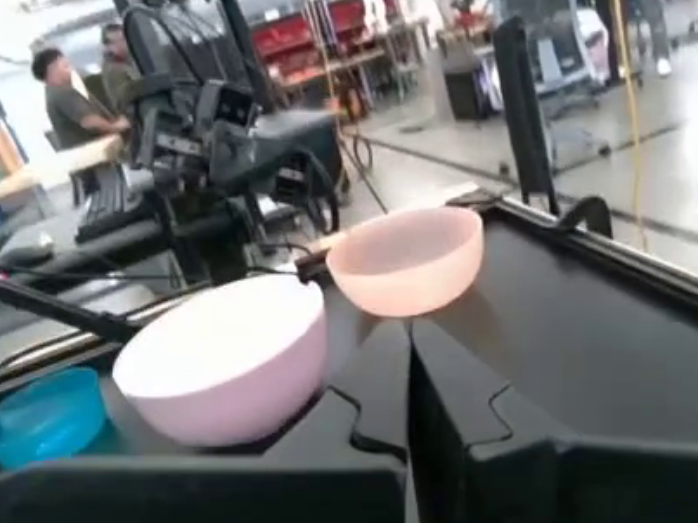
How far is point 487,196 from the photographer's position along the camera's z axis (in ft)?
2.531

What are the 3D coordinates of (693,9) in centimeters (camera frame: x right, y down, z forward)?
(243.8, -178.5, 396.4)

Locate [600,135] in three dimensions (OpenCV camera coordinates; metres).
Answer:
(1.534, -0.769, 3.451)

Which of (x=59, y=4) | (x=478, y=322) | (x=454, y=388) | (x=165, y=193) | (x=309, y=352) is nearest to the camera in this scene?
(x=454, y=388)

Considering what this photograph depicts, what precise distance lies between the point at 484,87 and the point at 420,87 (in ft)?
2.124

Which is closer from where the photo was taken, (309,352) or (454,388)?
(454,388)

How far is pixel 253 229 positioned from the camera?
0.705 metres

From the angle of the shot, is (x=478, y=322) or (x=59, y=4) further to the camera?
(x=59, y=4)

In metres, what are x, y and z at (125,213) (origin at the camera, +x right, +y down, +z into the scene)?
(-0.422, -0.090, 1.048)

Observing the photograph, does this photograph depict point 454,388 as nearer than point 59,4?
Yes

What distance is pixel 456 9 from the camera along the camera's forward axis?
4098mm

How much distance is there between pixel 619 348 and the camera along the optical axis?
0.439m

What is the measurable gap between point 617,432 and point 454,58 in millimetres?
4179

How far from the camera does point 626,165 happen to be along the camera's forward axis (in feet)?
9.798

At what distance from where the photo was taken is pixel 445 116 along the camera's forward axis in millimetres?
4397

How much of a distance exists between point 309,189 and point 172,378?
0.777 ft

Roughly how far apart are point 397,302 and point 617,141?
3260mm

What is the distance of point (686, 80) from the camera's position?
12.246 feet

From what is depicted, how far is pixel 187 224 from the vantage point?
66.6cm

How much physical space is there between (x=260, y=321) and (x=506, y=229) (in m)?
0.333

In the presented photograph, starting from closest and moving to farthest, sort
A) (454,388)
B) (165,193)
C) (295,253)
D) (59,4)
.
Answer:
(454,388)
(165,193)
(295,253)
(59,4)

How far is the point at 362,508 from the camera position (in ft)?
0.122

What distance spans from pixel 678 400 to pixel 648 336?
0.076 meters
